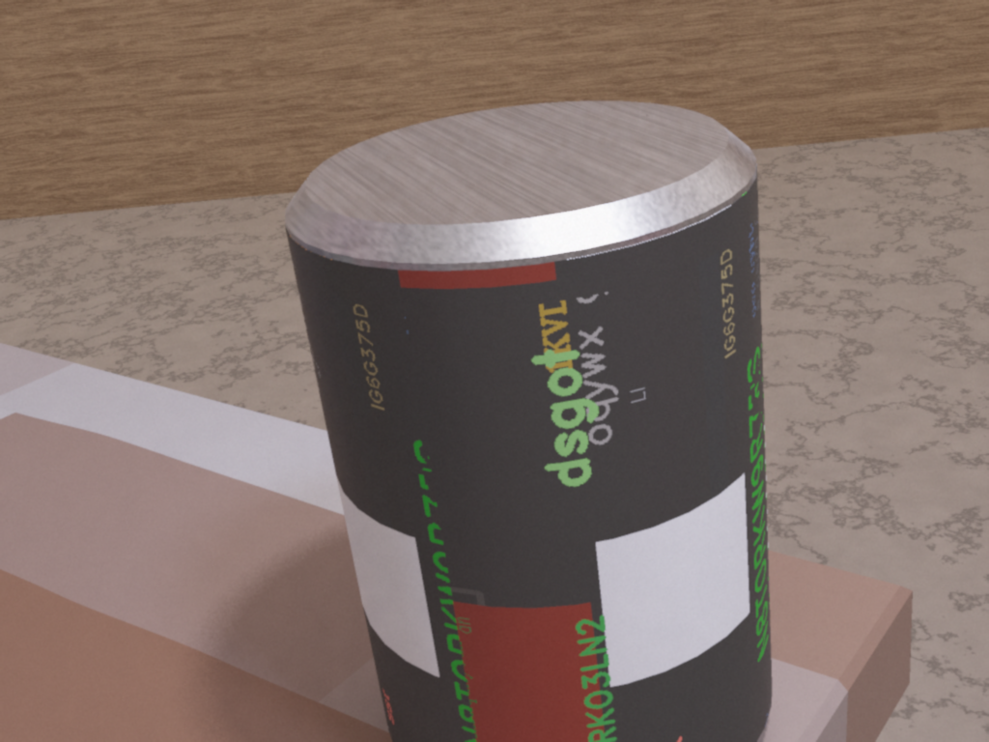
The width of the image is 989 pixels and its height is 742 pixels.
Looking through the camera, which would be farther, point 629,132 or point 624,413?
point 629,132

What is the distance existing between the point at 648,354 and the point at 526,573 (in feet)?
0.125

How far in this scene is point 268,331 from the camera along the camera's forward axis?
261.7cm

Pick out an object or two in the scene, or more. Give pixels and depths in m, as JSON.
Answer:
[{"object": "can", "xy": [549, 419], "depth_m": 0.166}]

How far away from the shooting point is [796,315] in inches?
92.78

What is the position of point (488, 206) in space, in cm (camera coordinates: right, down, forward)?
(-0.1, -2.3, 16.4)

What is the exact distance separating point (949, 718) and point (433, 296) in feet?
4.391

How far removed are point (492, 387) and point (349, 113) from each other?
11.271ft

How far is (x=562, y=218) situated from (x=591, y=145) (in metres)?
0.033

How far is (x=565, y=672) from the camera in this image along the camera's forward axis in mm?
184

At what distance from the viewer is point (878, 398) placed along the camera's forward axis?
201.2 centimetres

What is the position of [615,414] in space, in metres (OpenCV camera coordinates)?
(0.017, 0.006, 0.167)

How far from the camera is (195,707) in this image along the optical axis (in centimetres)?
24.7

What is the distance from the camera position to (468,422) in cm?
16.7

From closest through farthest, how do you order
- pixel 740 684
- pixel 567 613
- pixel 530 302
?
pixel 530 302 → pixel 567 613 → pixel 740 684

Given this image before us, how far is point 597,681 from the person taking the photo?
18.5 cm

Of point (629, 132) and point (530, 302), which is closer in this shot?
point (530, 302)

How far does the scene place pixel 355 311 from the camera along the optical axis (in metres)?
0.169
